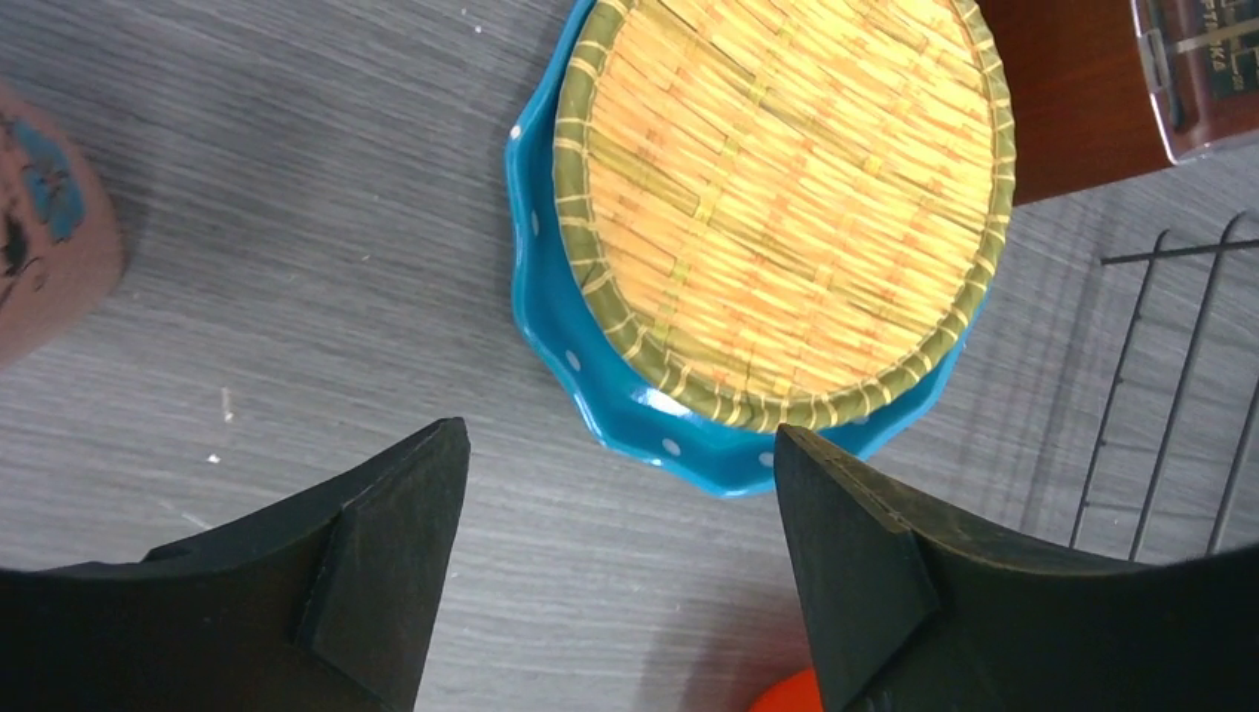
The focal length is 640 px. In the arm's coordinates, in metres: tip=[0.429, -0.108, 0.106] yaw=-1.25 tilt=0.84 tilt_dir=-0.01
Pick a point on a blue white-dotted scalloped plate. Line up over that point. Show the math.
Blue white-dotted scalloped plate: at (645, 426)
Spot straight below the gripper: (537, 387)
Error right in the image: about 0.033 m
Error up in the image: about -0.012 m
Image right, in the arm's axes = (cos(yaw), sin(yaw)) = (cos(-1.25), sin(-1.25)) = (0.315, -0.949)
Image up, in the arm's axes = (-sin(yaw), cos(yaw)) = (0.949, 0.315)
Move = error right * image right + error up * image up = 0.033 * (0.315, -0.949) + (-0.012) * (0.949, 0.315) = (-0.001, -0.035) m
New position = tip + move = (0.429, -0.108) + (-0.001, -0.035) = (0.428, -0.143) m
Length of the move = sqrt((-0.001)^2 + (-0.035)^2) = 0.035 m
Already lined up (within 0.02 m)? 0.035 >= 0.02, so no
